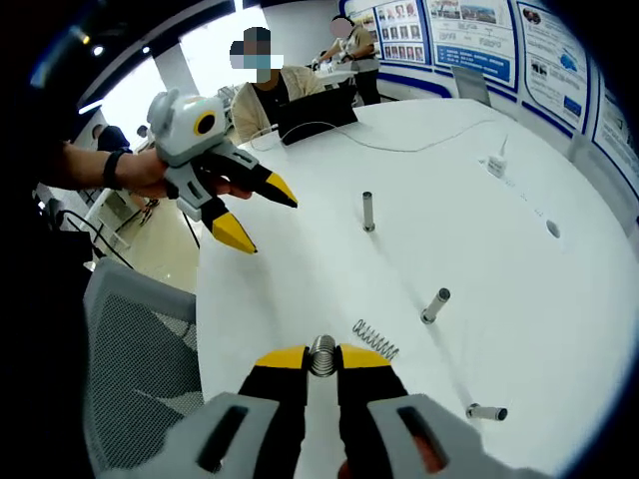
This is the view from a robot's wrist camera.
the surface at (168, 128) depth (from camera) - 5.2 inches
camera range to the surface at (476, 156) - 13.5 inches
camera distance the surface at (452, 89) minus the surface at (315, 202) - 48.5 inches
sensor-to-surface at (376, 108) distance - 23.2 inches
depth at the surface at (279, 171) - 16.6 inches
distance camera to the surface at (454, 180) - 12.1 inches
